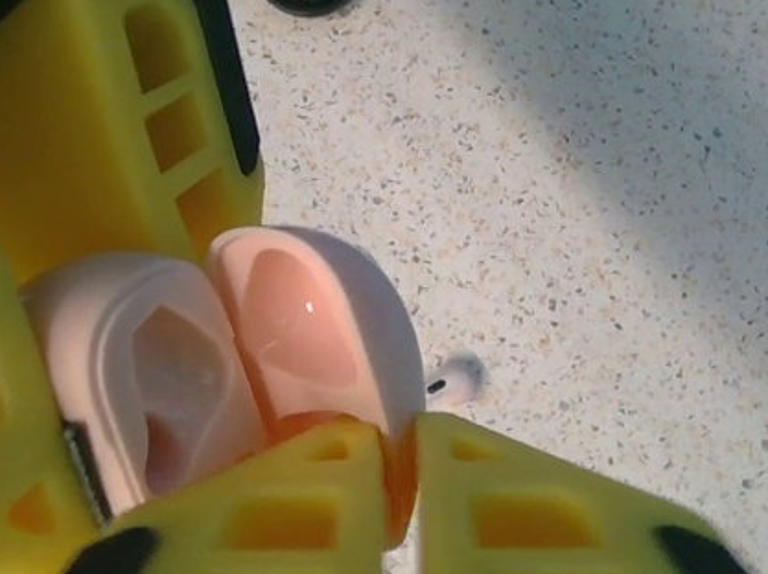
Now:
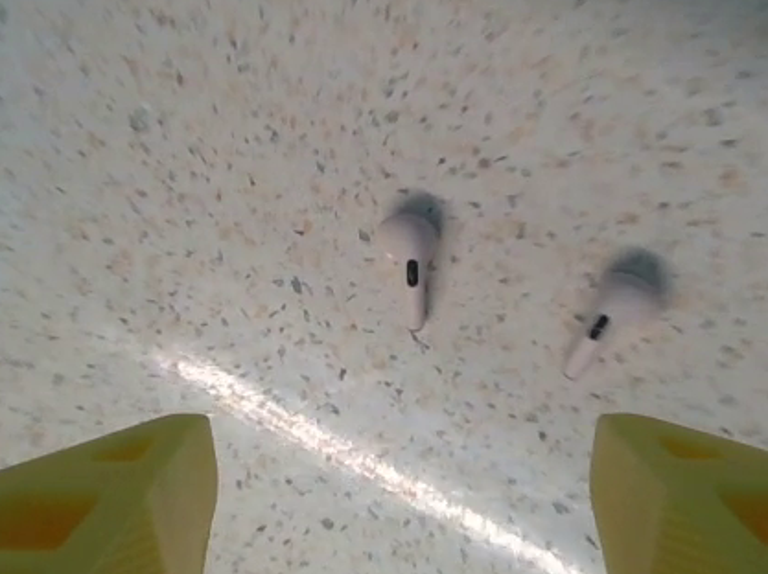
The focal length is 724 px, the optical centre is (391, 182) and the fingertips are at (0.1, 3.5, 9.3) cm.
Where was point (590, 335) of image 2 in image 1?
[428, 390]
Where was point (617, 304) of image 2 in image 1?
[451, 379]
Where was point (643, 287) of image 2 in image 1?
[470, 376]
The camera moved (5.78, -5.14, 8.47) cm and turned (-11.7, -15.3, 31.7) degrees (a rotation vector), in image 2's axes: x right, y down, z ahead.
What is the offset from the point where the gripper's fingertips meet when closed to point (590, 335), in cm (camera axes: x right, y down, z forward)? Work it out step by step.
Same point in image 1: (428, 390)
Lens distortion: small
Corrected for the turn = (428, 390) rotated by (11.7, 15.3, -31.7) degrees = (685, 146)
Shift in y = 146 - 335 = -189 px
Pixels from centre = 146 - 182 = -36 px
Depth = (focal length * move down - pixels from centre * move ahead) / shift = (724 * (-5.14) - (-36) * 8.47) / (-189) = (-3721.36 - (-304.92)) / (-189) = -3416.44 / (-189) = 18.1 cm
Right of the camera = (x - centre x) * depth / focal length = (590 - 391) * 18.1 / 724 = 5.0 cm
Down from the camera = (y - centre y) * depth / focal length = (335 - 182) * 18.1 / 724 = 3.8 cm
Offset = (right, down, depth) - fingertips = (5.0, 3.8, 18.1) - (0.1, 3.5, 9.3) = (4.9, 0.3, 8.8) cm
Would the fingertips close on that exact spot? no
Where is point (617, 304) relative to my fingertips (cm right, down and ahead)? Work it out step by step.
Same point in image 1: (451, 379)
Lens distortion: small
Corrected for the turn = (451, 379) rotated by (11.7, 15.3, -31.7) degrees = (702, 124)
Shift in y = 124 - 304 = -180 px
Pixels from centre = 124 - 182 = -58 px
Depth = (focal length * move down - pixels from centre * move ahead) / shift = (724 * (-5.14) - (-58) * 8.47) / (-180) = (-3721.36 - (-491.26)) / (-180) = -3230.1 / (-180) = 17.9 cm
Right of the camera = (x - centre x) * depth / focal length = (617 - 391) * 17.9 / 724 = 5.6 cm
Down from the camera = (y - centre y) * depth / focal length = (304 - 182) * 17.9 / 724 = 3.0 cm
Offset = (right, down, depth) - fingertips = (5.6, 3.0, 17.9) - (0.1, 3.5, 9.3) = (5.5, -0.5, 8.6) cm
Would the fingertips close on that exact spot? no
